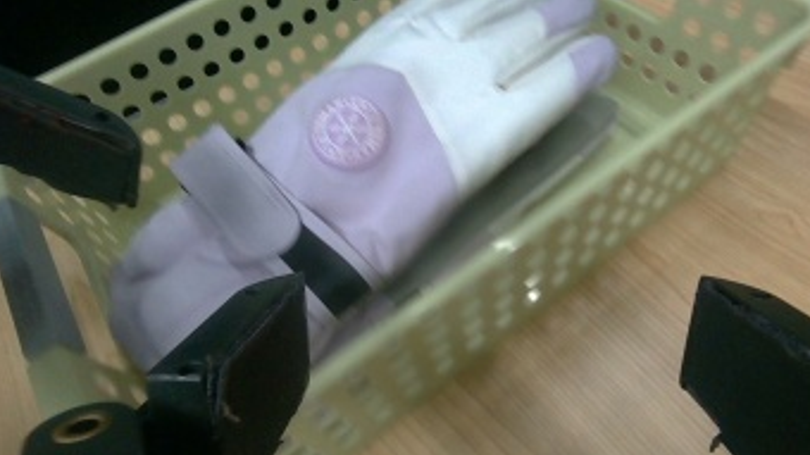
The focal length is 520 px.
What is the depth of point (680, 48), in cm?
24.3
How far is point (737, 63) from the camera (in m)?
0.224
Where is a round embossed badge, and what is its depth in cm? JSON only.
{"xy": [349, 122], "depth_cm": 19.7}
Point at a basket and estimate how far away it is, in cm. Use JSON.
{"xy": [206, 67], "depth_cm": 26.9}
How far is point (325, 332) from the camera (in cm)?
17.9
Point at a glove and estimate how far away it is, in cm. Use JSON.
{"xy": [468, 70], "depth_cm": 20.5}
